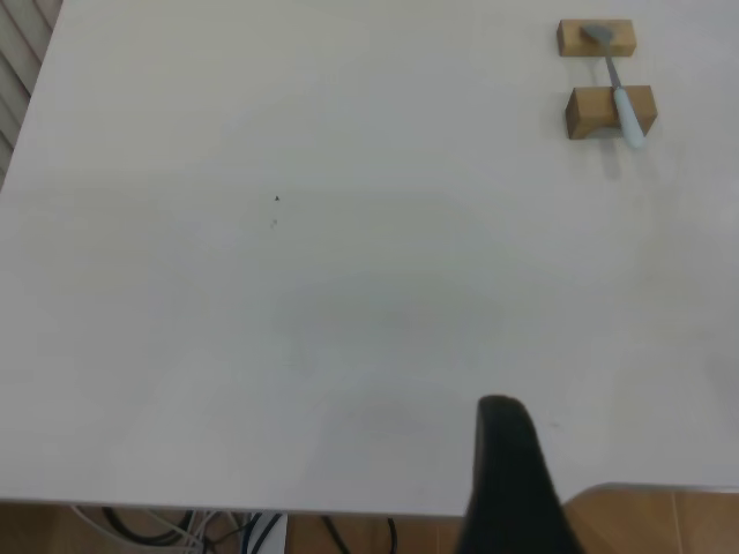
Operator: Please tell me whether point (122,43) or the spoon at (625,106) is farther from the camera.
Robot: point (122,43)
Operator: Please tell me whether point (80,382) or point (223,171) is farther from the camera.
Robot: point (223,171)
Operator: Please tell me whether point (171,261) or point (462,483) is farther from the camera.
Robot: point (171,261)
Operator: please estimate depth for point (252,276)
Round it.
Robot: 51 cm
Operator: point (433,272) further than 70 cm from cam
True or false?
Robot: false
